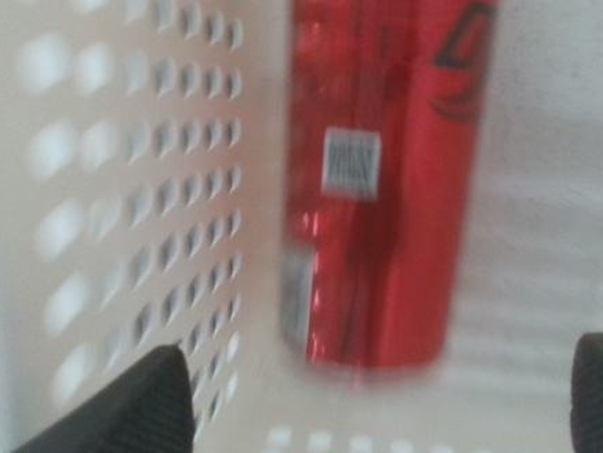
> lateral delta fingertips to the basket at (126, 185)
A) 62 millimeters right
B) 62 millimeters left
B) 62 millimeters left
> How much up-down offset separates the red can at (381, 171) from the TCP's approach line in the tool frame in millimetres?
17 millimeters up
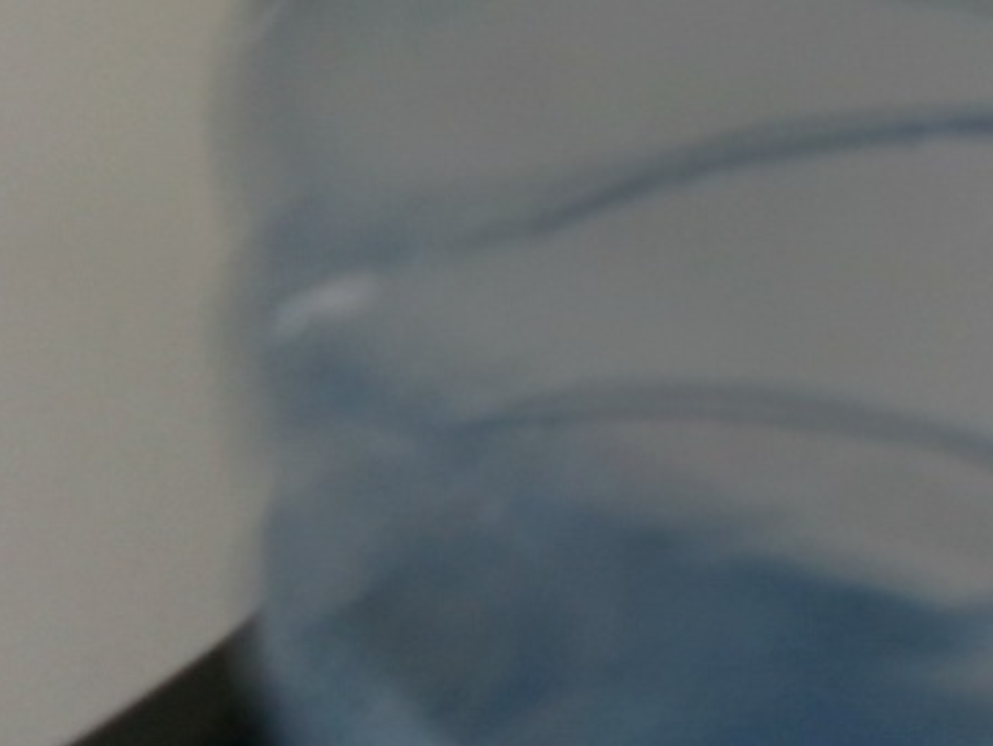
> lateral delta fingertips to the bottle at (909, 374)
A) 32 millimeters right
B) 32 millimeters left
A) 32 millimeters right
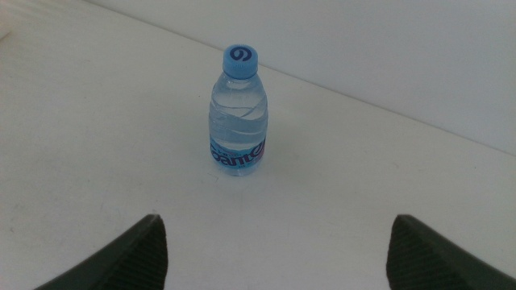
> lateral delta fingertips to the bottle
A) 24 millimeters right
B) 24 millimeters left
B) 24 millimeters left
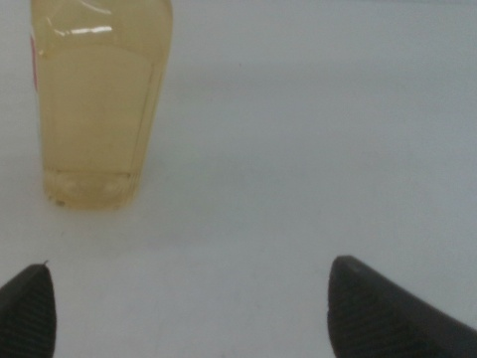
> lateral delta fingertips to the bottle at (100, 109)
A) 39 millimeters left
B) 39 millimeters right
A) 39 millimeters left
